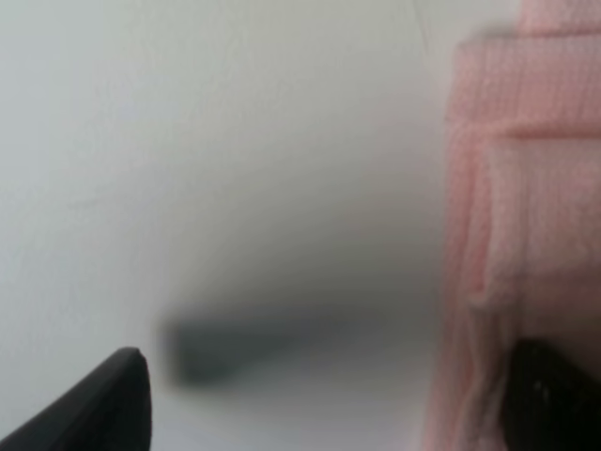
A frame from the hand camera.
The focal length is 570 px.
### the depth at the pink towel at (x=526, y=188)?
About 10.4 centimetres.

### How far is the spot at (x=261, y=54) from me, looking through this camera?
About 10.3 centimetres.

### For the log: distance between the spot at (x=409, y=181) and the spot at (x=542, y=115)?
About 2.6 centimetres.

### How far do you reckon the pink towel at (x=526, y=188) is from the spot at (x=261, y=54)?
About 5.4 centimetres.

